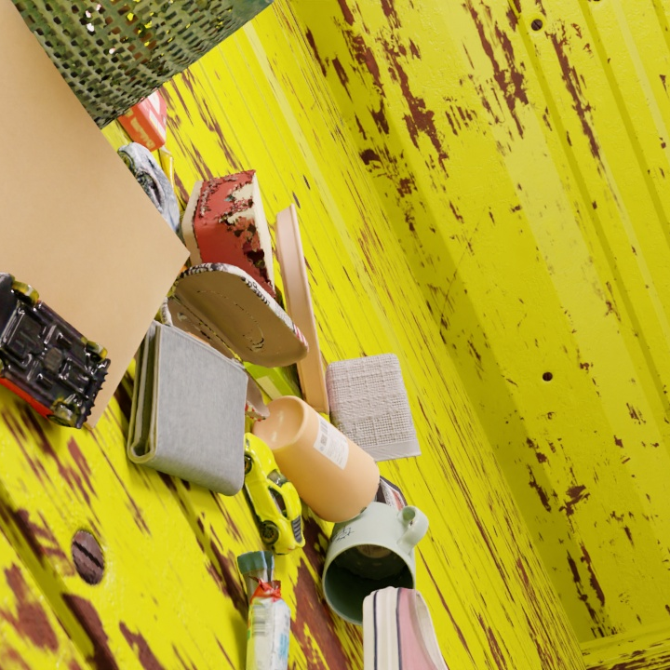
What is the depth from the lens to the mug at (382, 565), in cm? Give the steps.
Edges: (361, 512), (361, 625)
Real size across the view ≈ 10.6 cm
Size in the image = 625 - 512 = 113 px
Focal length ≈ 850 px
Distance from the camera = focal length × real size / size in the image = 850 × 10.6 / 113 = 79.7 cm
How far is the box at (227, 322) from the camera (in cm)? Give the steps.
Edges: (174, 283), (306, 356)
Real size across the view ≈ 12.4 cm
Size in the image = √((306 - 174)² + (356 - 283)²) = 151 px
Distance from the camera = focal length × real size / size in the image = 850 × 12.4 / 151 = 69.8 cm
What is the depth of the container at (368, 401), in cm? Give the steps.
Edges: (358, 357), (381, 461)
Real size across the view ≈ 11.8 cm
Size in the image = √((381 - 358)² + (461 - 357)²) = 107 px
Distance from the camera = focal length × real size / size in the image = 850 × 11.8 / 107 = 93.7 cm
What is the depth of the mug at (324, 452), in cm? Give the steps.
Edges: (267, 404), (368, 505)
Real size across the view ≈ 13.1 cm
Size in the image = √((368 - 267)² + (505 - 404)²) = 143 px
Distance from the camera = focal length × real size / size in the image = 850 × 13.1 / 143 = 77.9 cm
